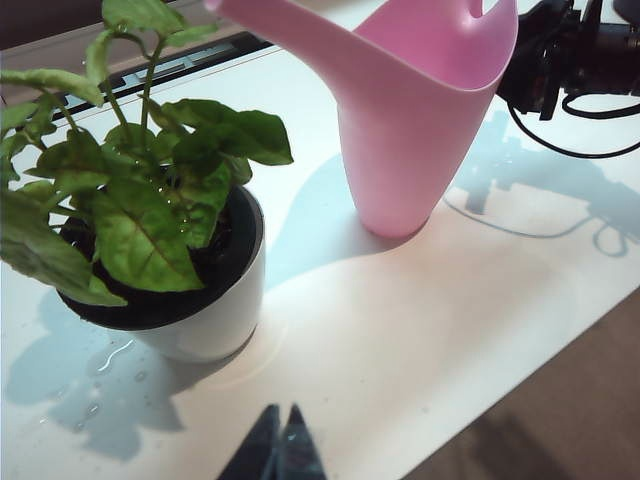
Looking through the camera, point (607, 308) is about 42.2 cm away.
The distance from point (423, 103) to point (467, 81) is 10.1 cm.
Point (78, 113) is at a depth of 60.0 cm.
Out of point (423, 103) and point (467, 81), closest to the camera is point (423, 103).
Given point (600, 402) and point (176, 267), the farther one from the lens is point (600, 402).
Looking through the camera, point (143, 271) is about 20.4 cm away.
